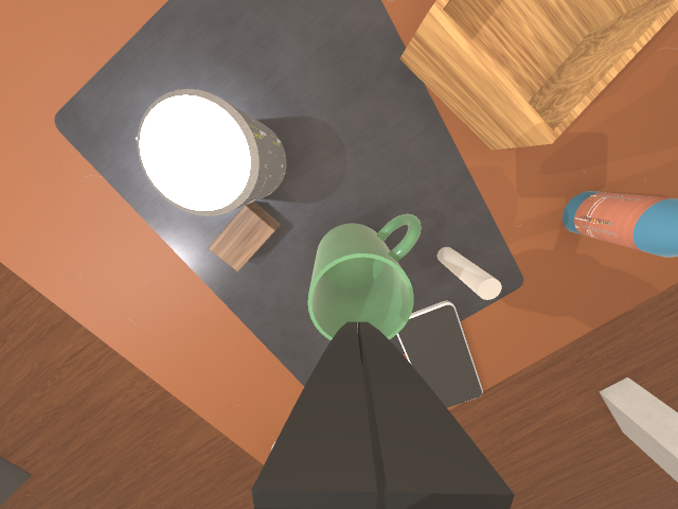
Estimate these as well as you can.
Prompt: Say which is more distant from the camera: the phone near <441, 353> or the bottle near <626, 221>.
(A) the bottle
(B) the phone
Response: B

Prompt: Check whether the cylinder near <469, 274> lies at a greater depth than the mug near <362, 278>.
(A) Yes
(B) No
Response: B

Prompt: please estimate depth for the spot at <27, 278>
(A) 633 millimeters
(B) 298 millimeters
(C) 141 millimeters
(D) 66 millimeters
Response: B

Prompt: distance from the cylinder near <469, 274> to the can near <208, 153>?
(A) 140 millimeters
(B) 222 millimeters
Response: B

